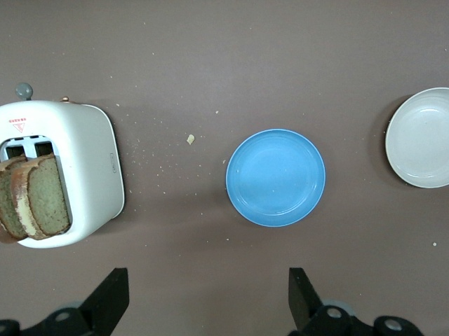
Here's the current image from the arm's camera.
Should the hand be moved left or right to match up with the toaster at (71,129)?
Should be left.
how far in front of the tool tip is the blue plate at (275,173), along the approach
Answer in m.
About 0.397 meters along the axis.
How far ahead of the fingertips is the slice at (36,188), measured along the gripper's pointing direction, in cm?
18.3 centimeters more.
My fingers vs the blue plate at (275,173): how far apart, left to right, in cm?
Best guess: 10.9 centimeters to the right.
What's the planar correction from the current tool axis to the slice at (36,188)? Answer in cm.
You'd move 23.3 centimeters to the left and 2.4 centimeters up.
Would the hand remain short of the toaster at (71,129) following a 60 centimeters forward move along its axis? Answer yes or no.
no
